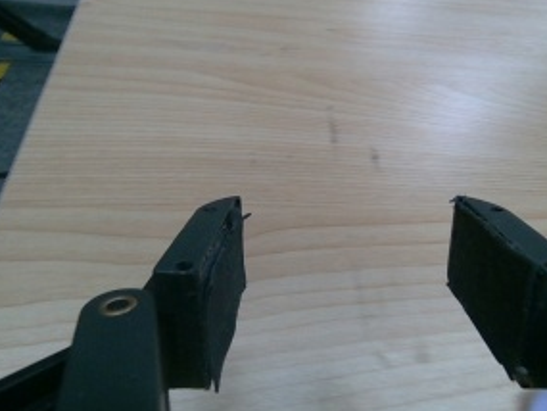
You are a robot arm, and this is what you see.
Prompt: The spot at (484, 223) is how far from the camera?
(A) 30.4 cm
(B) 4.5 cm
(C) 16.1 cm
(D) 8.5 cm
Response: D

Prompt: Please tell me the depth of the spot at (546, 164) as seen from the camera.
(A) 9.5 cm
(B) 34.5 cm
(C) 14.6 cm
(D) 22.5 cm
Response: D

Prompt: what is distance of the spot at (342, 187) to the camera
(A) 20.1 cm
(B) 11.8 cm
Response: A

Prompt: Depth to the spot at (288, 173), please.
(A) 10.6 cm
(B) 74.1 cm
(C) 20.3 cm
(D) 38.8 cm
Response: C

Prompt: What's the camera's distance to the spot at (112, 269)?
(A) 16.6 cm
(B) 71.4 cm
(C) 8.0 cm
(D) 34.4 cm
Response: A

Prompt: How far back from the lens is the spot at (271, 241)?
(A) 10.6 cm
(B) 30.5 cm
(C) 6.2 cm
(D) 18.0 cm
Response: D

